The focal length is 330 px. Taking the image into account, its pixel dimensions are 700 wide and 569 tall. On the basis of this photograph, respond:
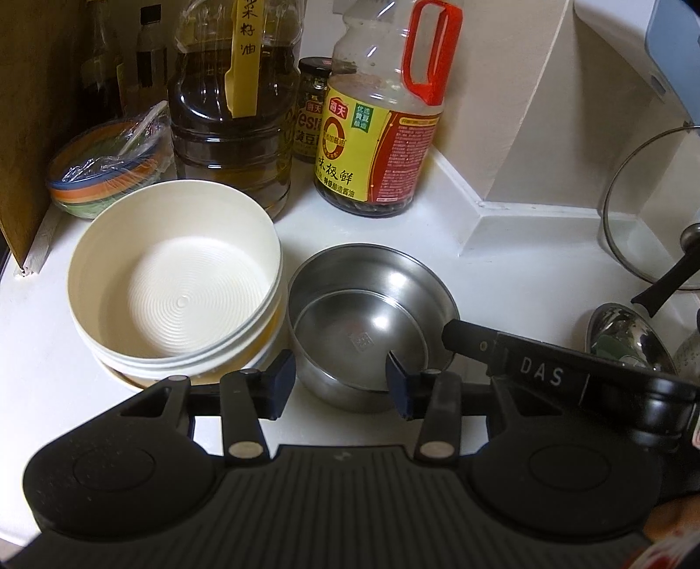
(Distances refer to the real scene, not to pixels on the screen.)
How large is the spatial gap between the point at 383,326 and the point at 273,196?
0.146 metres

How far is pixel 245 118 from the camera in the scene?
0.209 metres

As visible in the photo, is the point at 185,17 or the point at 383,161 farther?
the point at 383,161

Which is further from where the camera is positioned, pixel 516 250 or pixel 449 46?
pixel 516 250

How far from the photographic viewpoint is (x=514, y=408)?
7.1cm

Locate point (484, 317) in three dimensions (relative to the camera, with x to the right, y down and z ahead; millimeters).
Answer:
(127, 37, 270)

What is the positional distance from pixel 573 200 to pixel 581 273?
0.099 m

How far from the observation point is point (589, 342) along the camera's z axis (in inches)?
8.97

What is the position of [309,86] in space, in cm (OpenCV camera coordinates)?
(-3.5, -20.7, 31.2)

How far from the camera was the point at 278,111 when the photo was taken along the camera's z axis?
0.735 feet

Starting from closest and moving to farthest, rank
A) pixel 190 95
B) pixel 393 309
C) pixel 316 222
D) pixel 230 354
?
pixel 230 354
pixel 190 95
pixel 393 309
pixel 316 222

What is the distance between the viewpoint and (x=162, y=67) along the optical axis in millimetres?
316

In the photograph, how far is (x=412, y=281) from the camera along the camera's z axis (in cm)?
23.7

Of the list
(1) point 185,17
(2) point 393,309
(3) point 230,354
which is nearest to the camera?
(3) point 230,354

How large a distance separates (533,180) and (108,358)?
36.5 cm

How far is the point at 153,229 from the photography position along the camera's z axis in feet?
0.595

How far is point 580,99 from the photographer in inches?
8.17

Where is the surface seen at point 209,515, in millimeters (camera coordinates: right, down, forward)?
(-22, 39, 40)

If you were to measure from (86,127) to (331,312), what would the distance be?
413mm

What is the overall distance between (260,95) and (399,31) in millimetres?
123

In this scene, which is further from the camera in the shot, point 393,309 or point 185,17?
point 393,309

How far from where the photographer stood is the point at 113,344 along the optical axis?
0.472 ft

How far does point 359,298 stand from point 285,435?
0.120 meters
